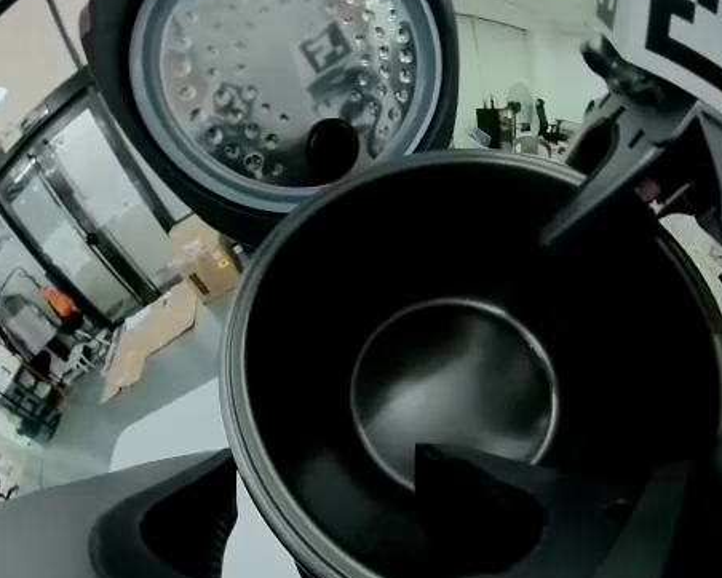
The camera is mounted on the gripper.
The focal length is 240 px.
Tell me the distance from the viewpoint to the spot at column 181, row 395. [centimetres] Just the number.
129.9
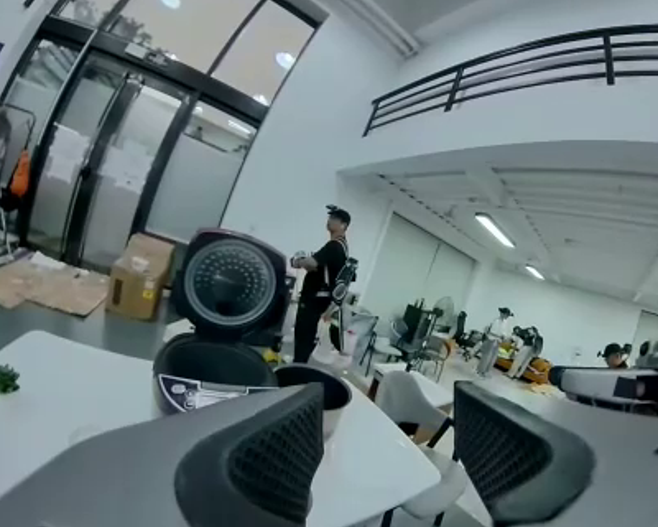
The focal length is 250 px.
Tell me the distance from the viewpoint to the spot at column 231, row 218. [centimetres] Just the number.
307.8
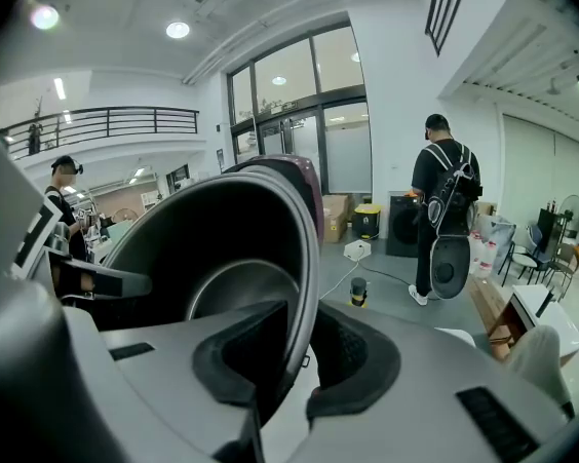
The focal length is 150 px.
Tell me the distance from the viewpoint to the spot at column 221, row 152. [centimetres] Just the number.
372.9
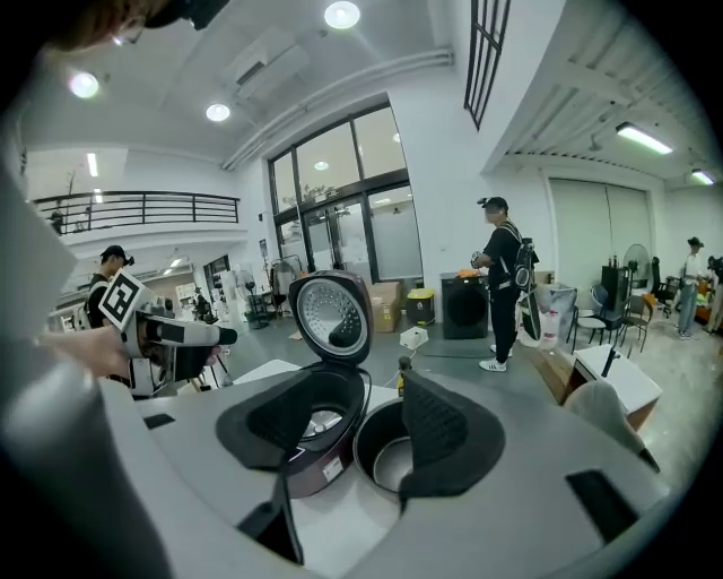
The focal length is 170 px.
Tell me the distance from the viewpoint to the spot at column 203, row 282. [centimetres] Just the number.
518.7
